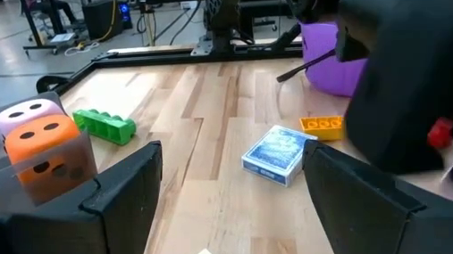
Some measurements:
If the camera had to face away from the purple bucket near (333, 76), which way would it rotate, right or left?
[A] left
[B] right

[A]

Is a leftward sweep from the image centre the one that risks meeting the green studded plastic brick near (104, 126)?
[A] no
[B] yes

[B]

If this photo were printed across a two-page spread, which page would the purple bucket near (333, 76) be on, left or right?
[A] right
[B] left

[A]

